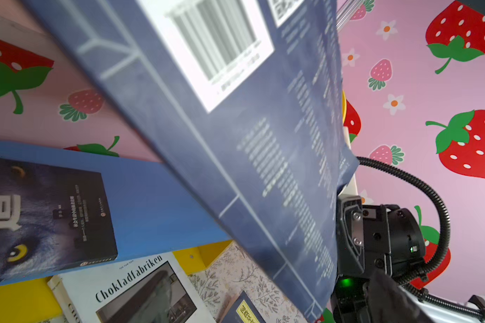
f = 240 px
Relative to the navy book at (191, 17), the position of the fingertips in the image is lower.
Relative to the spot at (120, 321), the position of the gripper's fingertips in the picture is higher.
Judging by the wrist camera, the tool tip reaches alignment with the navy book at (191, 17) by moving up.
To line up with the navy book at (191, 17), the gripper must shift left.
